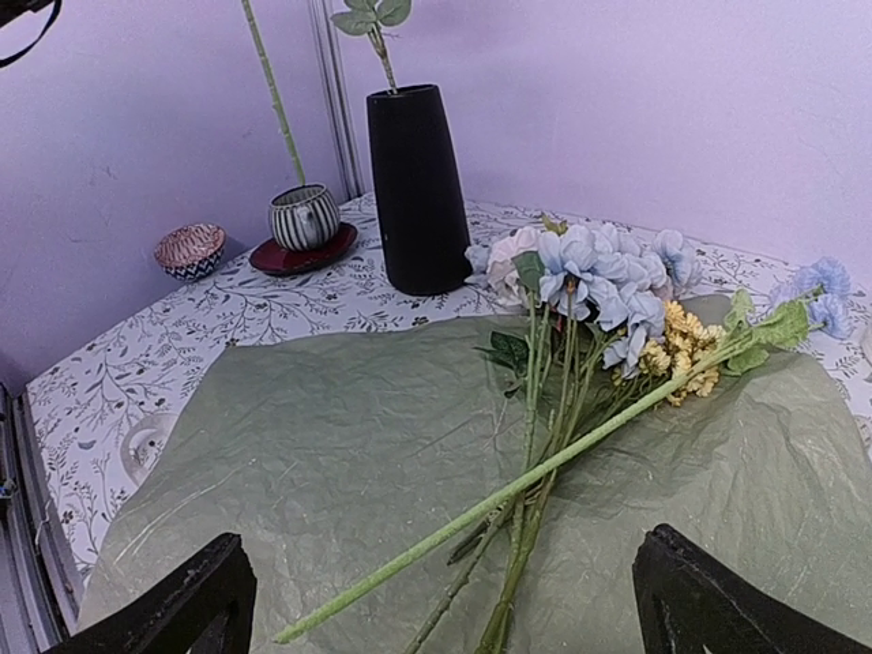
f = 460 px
Which has the larger depth value, the vase at pixel column 418, row 196 or the small patterned bowl?
the small patterned bowl
Please work out how wide the vase at pixel column 418, row 196 is. Answer in centimetres.
about 8.5 cm
What's the range from the camera to the red saucer (centimetres)?
about 60.2 cm
